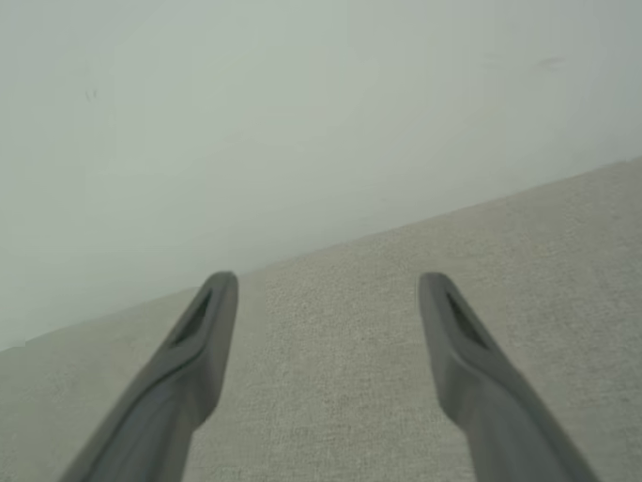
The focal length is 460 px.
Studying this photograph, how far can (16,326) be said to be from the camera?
87.4 cm

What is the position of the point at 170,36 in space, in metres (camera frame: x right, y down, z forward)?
(-0.185, -0.251, 0.567)

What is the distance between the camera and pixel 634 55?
50.9 cm

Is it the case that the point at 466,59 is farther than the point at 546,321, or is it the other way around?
the point at 466,59

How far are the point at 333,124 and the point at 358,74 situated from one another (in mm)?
68

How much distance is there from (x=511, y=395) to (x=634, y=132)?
2.010 feet

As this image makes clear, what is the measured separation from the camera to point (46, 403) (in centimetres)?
43.7

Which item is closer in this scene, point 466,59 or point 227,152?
point 466,59

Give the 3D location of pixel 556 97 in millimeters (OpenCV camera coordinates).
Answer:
(279, -171, 543)

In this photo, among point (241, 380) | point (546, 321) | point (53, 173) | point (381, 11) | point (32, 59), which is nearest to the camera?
point (546, 321)

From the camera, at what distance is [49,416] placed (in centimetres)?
41.3

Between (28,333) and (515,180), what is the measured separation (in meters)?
0.91

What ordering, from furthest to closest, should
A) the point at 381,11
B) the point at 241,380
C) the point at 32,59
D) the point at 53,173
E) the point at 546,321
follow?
the point at 53,173 > the point at 32,59 > the point at 381,11 > the point at 241,380 > the point at 546,321

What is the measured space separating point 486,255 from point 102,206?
0.58 m

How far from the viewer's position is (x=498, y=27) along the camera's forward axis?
51.6 cm

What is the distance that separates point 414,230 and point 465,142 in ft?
0.64

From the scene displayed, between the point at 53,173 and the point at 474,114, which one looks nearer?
the point at 474,114

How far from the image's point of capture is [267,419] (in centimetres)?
29.7

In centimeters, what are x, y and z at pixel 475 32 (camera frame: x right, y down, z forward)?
(17.5, -23.6, 52.1)

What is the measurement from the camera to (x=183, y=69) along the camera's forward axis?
585 millimetres

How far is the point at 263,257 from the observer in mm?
710

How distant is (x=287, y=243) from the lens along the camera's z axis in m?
0.69

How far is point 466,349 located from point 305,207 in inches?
22.96
